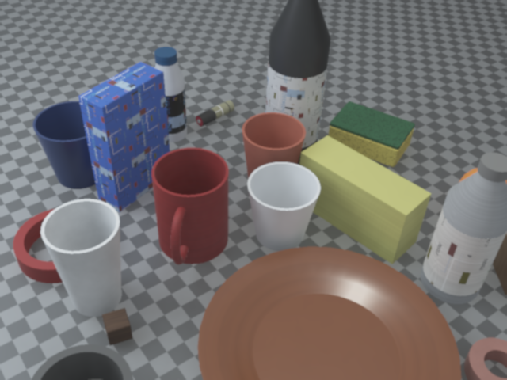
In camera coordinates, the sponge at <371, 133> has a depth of 83.2 cm.
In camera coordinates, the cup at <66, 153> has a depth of 72.6 cm.
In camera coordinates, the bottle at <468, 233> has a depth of 58.9 cm.
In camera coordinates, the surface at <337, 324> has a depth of 62.8 cm.
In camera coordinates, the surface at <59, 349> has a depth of 59.9 cm.
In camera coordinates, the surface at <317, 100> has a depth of 75.7 cm.
